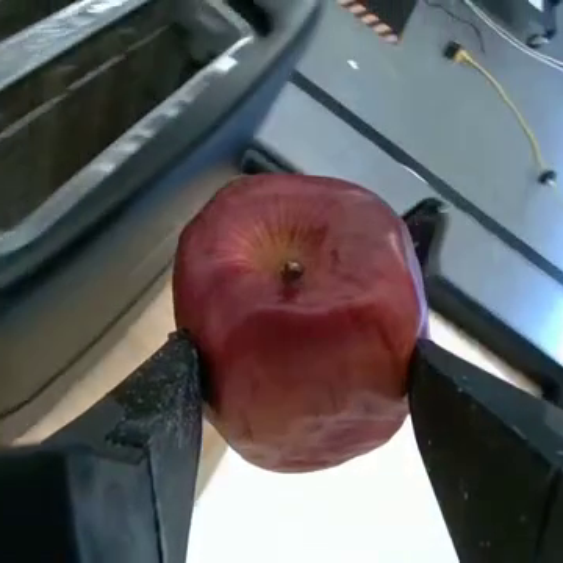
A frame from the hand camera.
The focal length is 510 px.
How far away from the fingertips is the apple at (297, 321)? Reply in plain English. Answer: From the fingertips, the distance to the apple at (297, 321) comes to 2.1 centimetres.
